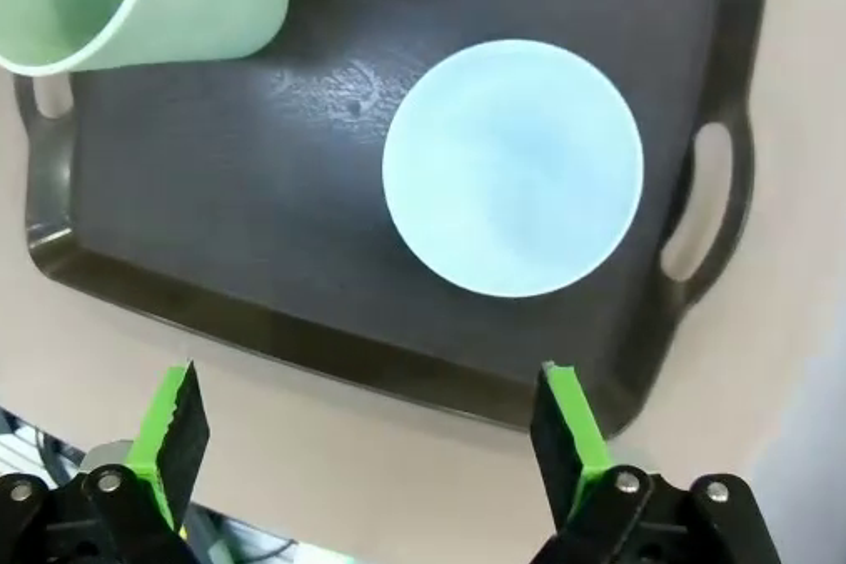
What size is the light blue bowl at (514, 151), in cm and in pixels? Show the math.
Physical span: about 11.3 cm
Edge pixels: (382, 168), (641, 168)
Span in the image = 641 - 382 = 259 px
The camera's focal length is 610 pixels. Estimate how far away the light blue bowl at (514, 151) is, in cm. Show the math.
Depth = focal length * physical span / span in the image = 610 * 11.3 / 259 = 26.6 cm
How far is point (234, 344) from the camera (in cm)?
33.4
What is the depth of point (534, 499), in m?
0.35
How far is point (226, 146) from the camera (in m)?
0.34
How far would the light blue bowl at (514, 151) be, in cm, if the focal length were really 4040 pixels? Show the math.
Depth = focal length * physical span / span in the image = 4040 * 11.3 / 259 = 176.3 cm
